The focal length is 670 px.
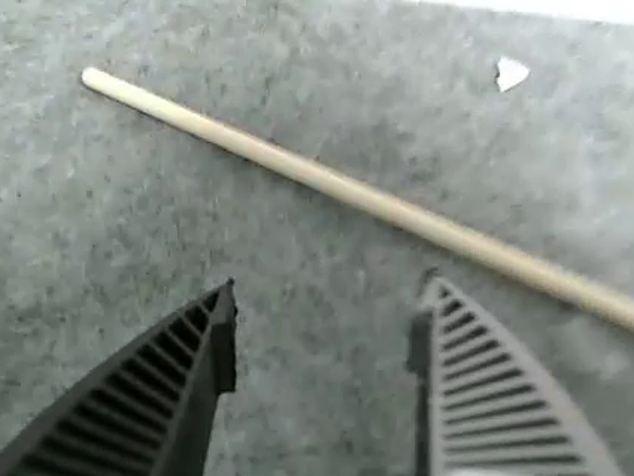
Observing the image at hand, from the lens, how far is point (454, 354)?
0.347 feet

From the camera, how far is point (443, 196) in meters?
0.182

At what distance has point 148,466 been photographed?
89 mm

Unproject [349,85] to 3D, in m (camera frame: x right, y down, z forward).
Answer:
(0.010, -0.045, 0.198)

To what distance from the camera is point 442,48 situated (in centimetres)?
21.0

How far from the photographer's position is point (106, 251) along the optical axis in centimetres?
16.2

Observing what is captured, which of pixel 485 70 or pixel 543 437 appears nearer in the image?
pixel 543 437

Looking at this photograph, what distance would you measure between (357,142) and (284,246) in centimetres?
4.0

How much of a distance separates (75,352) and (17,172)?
2.14 inches

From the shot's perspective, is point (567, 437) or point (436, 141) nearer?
point (567, 437)

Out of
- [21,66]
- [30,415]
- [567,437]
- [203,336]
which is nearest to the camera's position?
[567,437]

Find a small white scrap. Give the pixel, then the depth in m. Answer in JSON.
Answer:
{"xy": [510, 72], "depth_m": 0.207}

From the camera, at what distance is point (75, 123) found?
0.180 metres

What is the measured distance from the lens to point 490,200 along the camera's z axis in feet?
0.601

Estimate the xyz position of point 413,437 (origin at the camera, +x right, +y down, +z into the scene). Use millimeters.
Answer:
(20, 42, 146)

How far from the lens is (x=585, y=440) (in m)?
0.088

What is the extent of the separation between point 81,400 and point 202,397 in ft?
0.072

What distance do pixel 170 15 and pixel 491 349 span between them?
148 mm
